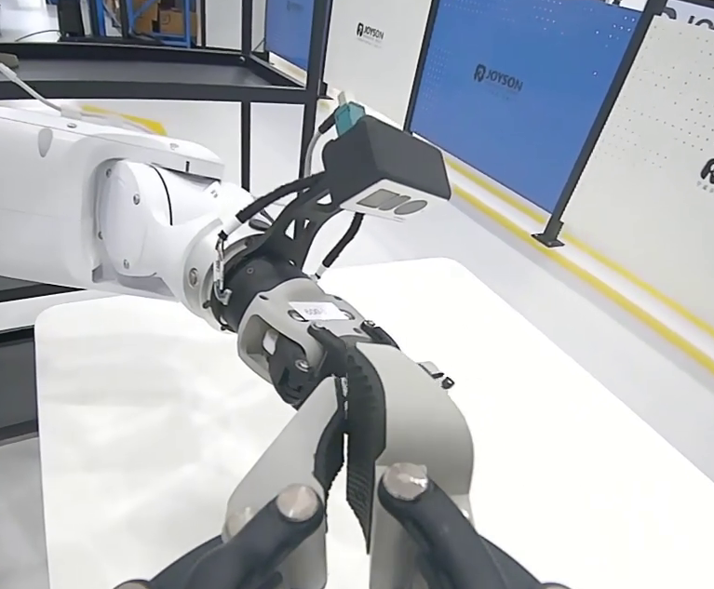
What's the depth to the surface at (186, 164)? -> ~1.0 ft.
Given the surface at (668, 100) and the surface at (521, 184), return the one closer to the camera. -> The surface at (668, 100).
Depth of the surface at (467, 59) from the viewer? -> ~8.1 ft.
Could you check if the surface at (126, 444) is closer to the camera than 3 ft? Yes or no? -> Yes.
Need depth of the surface at (634, 284) from the camera. -> ~6.6 ft.
What's the spatial distance between the surface at (126, 444) and the surface at (414, 523)? -> ~1.2 ft.
What is the direct line distance between the surface at (634, 284) and the surface at (467, 59)? -> ~4.7 ft.
